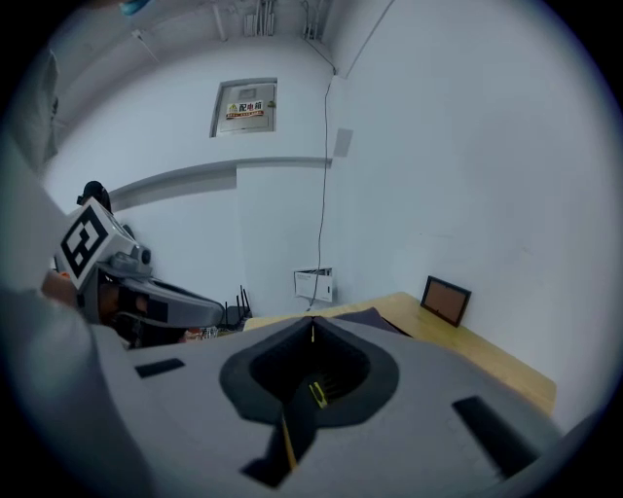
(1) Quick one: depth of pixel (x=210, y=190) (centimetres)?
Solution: Around 93.9 centimetres.
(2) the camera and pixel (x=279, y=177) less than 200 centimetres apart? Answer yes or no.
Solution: yes
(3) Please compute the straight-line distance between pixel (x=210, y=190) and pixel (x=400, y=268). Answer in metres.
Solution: Close to 1.306 metres.
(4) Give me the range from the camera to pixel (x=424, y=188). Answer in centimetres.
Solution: Maybe 40.8 centimetres.
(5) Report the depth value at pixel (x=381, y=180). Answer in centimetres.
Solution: About 63.2 centimetres from the camera.
